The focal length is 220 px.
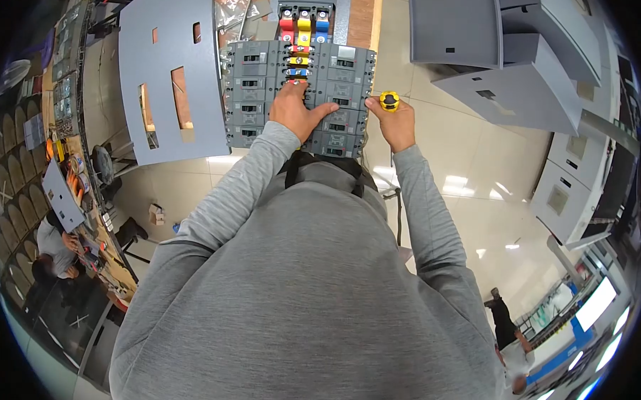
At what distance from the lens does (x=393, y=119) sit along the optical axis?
0.363 m

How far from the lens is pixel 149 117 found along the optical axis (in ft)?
1.593

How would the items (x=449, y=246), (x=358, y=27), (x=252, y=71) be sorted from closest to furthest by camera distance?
(x=449, y=246) → (x=252, y=71) → (x=358, y=27)

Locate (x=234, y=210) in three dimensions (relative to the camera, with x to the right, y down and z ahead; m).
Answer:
(-0.130, 0.016, 0.317)

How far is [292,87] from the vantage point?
0.341 meters

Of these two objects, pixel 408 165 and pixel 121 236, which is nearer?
pixel 408 165

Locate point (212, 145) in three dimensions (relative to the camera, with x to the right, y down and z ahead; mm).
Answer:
(-300, -150, 546)

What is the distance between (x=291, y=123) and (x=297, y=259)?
21.4 centimetres

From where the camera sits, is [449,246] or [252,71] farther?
[252,71]

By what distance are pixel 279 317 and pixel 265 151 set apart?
24.6 cm

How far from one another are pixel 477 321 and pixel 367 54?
1.547ft

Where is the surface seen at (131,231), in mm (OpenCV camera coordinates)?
(-1932, 353, 1618)

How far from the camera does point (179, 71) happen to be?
424mm

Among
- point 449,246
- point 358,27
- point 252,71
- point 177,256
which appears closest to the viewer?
point 177,256

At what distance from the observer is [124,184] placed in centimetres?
131.9

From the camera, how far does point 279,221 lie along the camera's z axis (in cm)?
27.8

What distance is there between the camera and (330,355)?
0.139 m

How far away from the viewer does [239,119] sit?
39.8 centimetres

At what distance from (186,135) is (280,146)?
0.401m

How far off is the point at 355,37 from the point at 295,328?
558mm

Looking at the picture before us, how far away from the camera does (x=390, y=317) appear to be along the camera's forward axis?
17.6 cm

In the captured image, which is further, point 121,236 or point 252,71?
point 121,236

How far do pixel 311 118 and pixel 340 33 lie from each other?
264 mm
